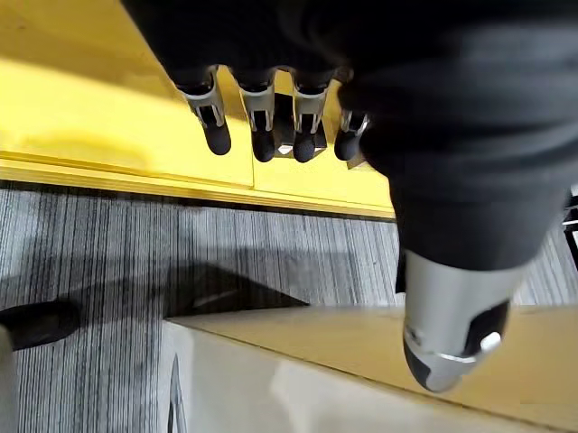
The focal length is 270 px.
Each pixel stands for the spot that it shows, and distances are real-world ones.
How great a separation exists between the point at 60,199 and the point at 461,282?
24.96 inches

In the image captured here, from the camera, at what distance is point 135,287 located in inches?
20.20

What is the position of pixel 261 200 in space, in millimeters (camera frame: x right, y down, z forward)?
(-63, -42, 487)

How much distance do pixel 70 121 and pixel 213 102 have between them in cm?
33.8

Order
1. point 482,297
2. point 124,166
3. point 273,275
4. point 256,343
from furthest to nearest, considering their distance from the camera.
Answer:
point 273,275, point 124,166, point 256,343, point 482,297

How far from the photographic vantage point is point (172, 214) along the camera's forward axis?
0.58m

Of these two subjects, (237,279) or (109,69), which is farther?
(237,279)

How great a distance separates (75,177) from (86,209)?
177mm

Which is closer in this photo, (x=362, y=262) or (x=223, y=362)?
(x=223, y=362)

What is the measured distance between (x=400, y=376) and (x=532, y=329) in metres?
0.12

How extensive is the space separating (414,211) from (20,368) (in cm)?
61.0

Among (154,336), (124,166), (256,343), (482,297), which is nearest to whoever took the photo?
(482,297)

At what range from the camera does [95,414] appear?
43.9cm

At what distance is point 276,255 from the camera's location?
0.68 meters

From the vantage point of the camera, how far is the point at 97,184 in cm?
38.9

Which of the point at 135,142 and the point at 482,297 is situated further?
the point at 135,142

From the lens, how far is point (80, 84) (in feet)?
1.18

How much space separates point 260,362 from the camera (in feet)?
0.54

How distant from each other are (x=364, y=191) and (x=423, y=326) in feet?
1.79

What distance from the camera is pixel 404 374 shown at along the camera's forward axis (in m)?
0.10

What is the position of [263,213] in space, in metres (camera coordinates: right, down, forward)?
(-0.085, -0.028, 0.691)

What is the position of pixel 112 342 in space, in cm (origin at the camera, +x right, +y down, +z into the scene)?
(-32.2, 20.7, 47.5)

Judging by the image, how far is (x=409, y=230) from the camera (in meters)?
0.06
